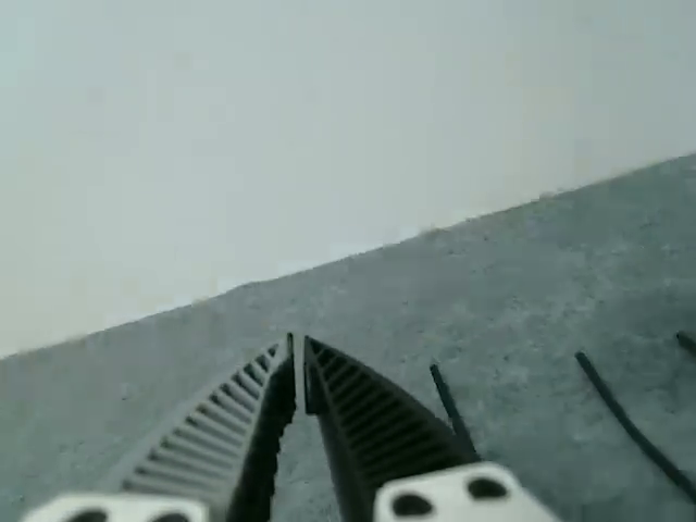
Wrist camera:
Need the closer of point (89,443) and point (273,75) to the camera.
Point (89,443)
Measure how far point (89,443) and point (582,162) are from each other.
48.8 cm
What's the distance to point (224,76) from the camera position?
40.5 cm
